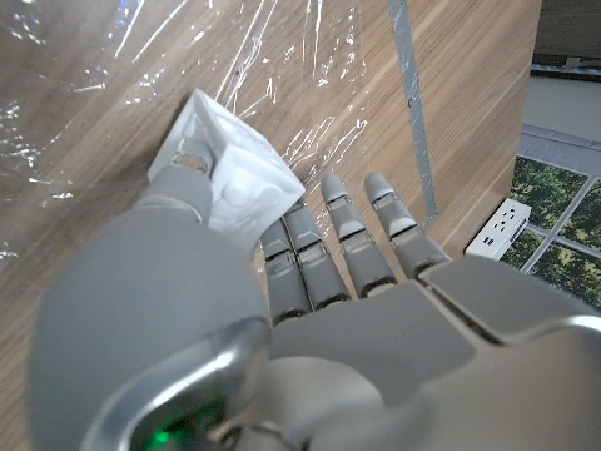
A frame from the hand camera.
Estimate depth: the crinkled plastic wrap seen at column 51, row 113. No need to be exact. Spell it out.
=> twelve centimetres
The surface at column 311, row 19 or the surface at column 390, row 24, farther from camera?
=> the surface at column 390, row 24
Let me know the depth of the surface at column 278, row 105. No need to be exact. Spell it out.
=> nineteen centimetres
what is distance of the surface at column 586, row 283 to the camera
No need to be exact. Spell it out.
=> fifty-one centimetres
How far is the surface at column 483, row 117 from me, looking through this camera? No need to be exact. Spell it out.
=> thirty-seven centimetres
